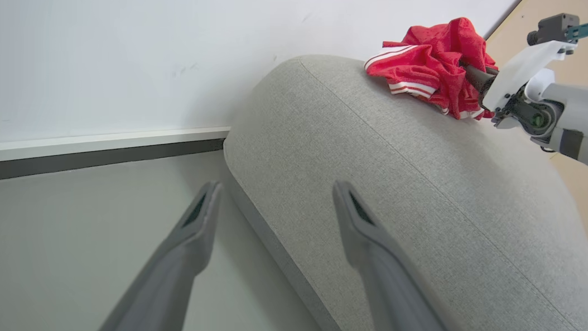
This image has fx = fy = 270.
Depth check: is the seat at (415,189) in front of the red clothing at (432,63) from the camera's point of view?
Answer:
yes
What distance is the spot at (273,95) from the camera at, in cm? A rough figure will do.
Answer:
42cm
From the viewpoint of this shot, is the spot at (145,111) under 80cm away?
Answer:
yes
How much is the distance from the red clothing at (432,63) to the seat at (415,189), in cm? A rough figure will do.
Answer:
21cm
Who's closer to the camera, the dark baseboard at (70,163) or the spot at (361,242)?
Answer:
the spot at (361,242)
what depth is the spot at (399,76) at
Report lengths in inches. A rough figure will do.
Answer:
16in
